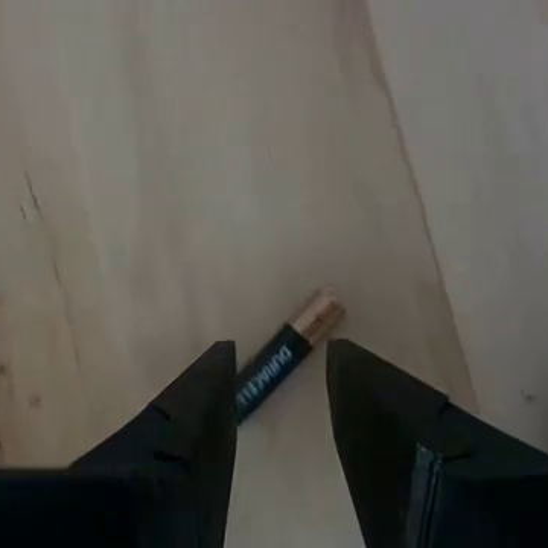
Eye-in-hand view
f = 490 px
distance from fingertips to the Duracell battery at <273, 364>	0.9 inches
